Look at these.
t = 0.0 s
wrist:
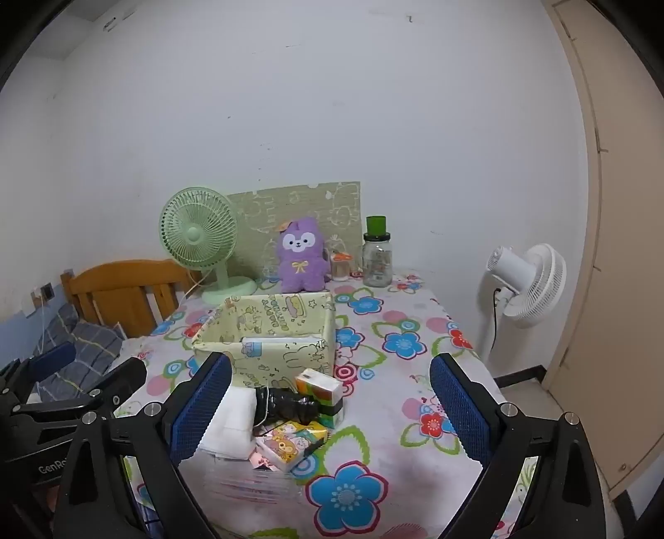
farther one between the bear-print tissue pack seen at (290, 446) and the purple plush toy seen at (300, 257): The purple plush toy.
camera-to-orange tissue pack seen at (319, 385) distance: 0.277 m.
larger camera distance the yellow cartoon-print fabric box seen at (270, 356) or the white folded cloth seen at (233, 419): The yellow cartoon-print fabric box.
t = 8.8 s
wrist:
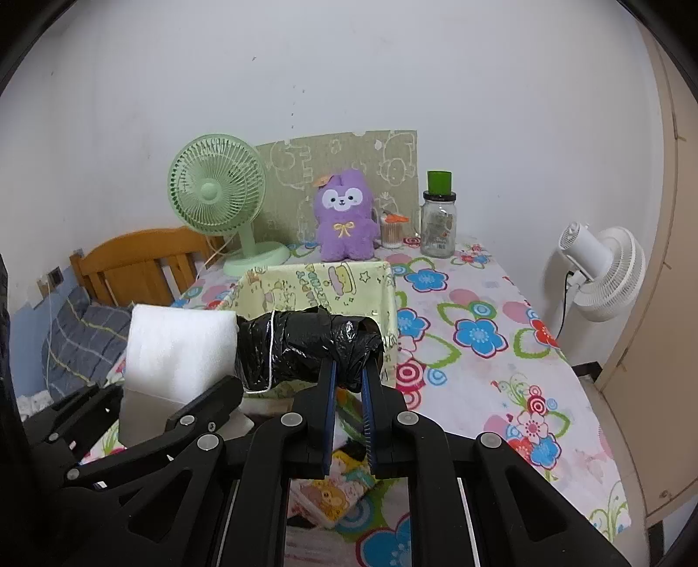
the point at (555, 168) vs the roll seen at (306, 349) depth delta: 0.397 m.
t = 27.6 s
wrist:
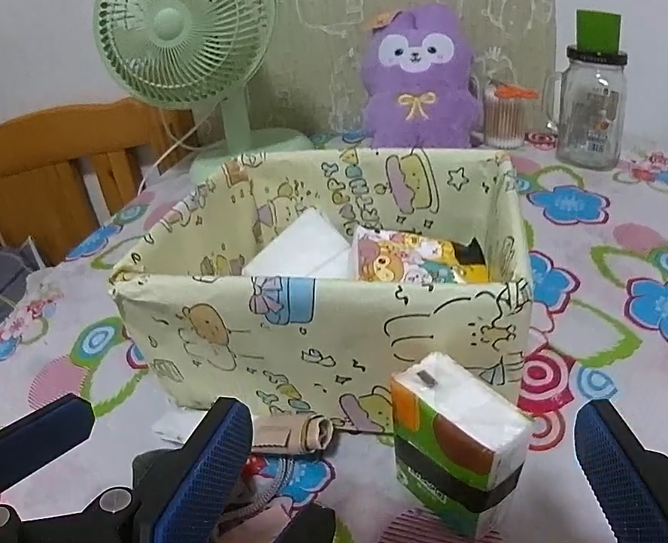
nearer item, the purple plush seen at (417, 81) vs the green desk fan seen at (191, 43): The green desk fan.
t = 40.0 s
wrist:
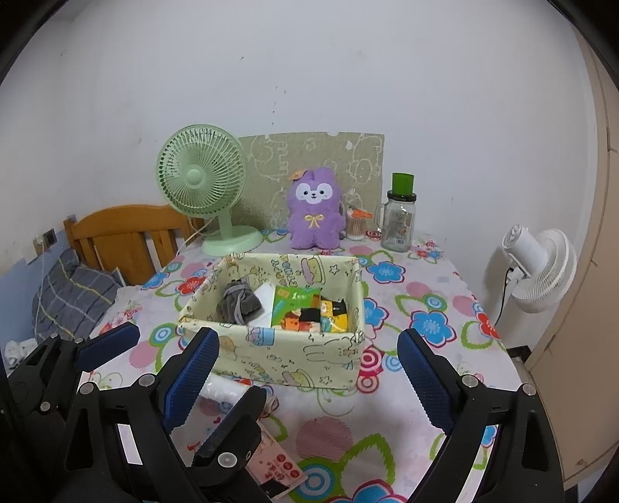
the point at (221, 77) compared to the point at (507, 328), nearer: The point at (221, 77).
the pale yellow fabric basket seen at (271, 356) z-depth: 0.228 m.
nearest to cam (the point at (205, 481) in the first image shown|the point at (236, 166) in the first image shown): The point at (205, 481) in the first image shown.
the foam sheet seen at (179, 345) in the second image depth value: 0.122 m.
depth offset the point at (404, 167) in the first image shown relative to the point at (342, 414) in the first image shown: 0.406 m.
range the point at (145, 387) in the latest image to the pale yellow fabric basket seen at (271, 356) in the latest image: 0.174 m.
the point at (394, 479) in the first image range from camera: 0.212 m.
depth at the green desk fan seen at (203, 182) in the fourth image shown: 0.443 m.
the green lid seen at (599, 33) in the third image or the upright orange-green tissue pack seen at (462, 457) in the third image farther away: The green lid.
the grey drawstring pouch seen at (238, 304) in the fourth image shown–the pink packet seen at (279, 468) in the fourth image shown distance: 0.199 m.
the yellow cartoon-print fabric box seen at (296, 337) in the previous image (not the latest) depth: 0.195 m.
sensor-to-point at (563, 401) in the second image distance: 0.224 m.
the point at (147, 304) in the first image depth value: 0.867 m.
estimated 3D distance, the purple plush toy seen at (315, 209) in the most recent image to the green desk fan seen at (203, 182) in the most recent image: 0.267 m.
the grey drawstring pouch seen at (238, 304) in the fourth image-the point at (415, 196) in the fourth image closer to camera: The grey drawstring pouch seen at (238, 304) in the fourth image.
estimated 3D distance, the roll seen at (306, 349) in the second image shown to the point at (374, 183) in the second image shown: 0.599 m.
